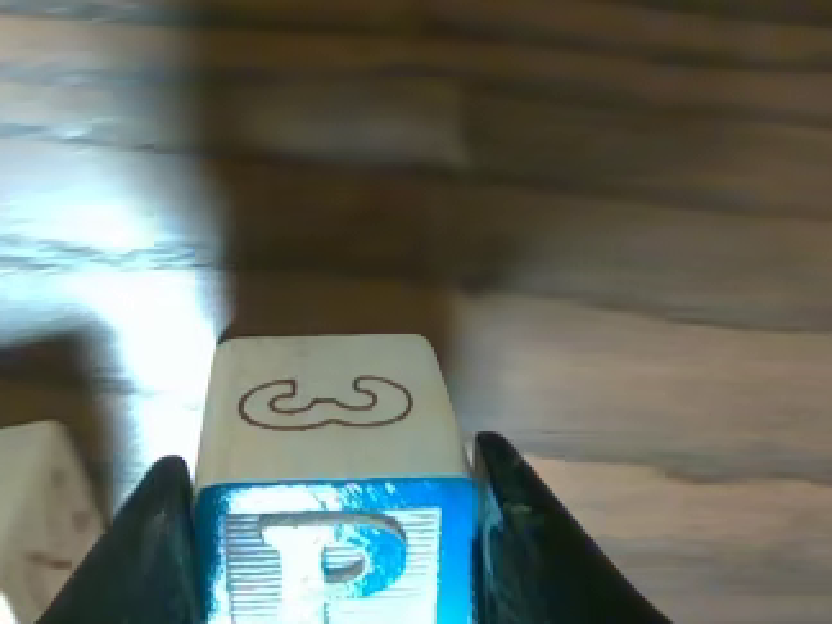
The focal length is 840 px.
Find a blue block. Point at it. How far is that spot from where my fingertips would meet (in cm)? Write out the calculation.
Where the fingertips would meet: at (308, 518), depth: about 9.5 cm
Blue block: at (332, 558), depth: about 8.4 cm
Forward = object depth - fingertip depth = 8.4 - 9.5 = -1.1 cm
Right of the fingertips: about 0.2 cm
Down from the fingertips: about 0.0 cm
Distance = sqrt(forward^2 + right^2 + down^2) = sqrt((-1.1)^2 + 0.2^2 + 0.0^2) = 1.1 cm
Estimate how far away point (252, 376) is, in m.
0.10
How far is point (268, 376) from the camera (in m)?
0.10
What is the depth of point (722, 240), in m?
0.11
